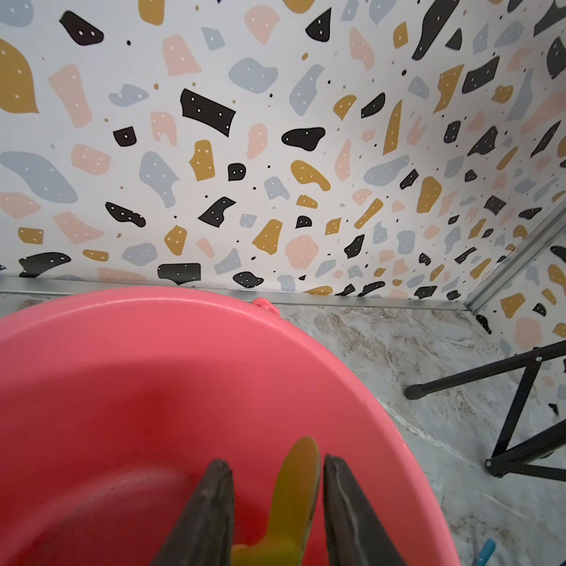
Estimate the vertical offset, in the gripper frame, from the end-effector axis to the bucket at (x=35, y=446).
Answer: 3.6 cm down
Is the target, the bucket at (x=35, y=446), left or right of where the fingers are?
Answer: Left
